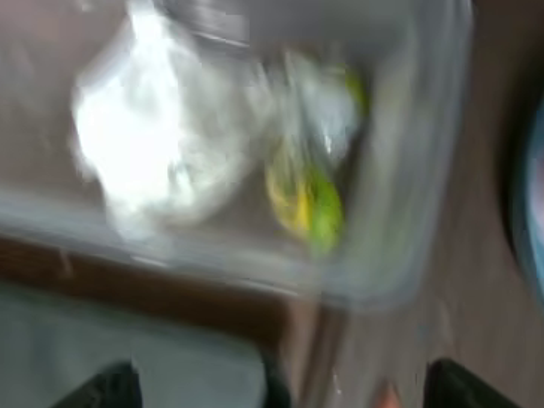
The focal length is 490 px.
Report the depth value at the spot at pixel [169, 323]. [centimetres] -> Roughly 25.8 cm.
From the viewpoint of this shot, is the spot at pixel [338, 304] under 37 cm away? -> Yes.
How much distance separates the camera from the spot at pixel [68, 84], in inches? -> Roughly 10.2 in.
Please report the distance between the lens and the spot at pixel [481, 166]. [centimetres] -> Roughly 27.7 cm.
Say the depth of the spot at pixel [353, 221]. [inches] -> Roughly 9.6 in.
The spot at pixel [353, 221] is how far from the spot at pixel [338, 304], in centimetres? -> Roughly 5.1 cm.
